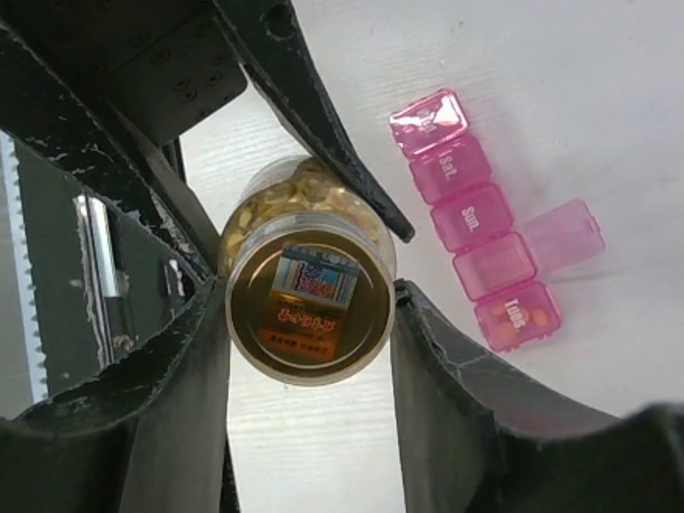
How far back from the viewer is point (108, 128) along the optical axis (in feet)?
0.49

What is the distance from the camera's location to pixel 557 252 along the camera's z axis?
0.32 m

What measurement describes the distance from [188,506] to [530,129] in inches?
11.94

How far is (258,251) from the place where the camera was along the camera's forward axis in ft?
0.44

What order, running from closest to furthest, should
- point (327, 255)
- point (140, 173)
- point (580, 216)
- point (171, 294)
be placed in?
point (327, 255), point (140, 173), point (580, 216), point (171, 294)

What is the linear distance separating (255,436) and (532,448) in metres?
0.35

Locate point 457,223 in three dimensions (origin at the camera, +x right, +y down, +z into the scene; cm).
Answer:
(6.2, -1.8, 32.6)

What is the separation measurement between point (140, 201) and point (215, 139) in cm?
23.6

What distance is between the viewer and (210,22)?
0.17 metres

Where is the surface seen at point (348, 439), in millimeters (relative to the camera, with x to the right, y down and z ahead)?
(4, 107, 364)

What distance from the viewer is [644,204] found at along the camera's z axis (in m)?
0.33

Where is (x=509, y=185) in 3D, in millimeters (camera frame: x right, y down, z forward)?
(93, -40, 342)

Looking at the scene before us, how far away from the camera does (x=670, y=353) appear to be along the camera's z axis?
32.1 centimetres

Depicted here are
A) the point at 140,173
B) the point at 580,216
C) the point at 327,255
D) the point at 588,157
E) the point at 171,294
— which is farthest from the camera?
the point at 171,294

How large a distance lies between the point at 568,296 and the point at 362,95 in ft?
0.54

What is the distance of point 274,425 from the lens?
376 mm

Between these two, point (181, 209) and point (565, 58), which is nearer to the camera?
point (181, 209)

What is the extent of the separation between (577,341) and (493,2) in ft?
0.64

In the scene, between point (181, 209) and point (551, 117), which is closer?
point (181, 209)

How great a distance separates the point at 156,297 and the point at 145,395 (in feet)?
1.08

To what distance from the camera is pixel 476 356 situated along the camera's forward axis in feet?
0.32

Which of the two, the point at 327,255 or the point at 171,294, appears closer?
the point at 327,255

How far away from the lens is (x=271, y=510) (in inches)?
14.79
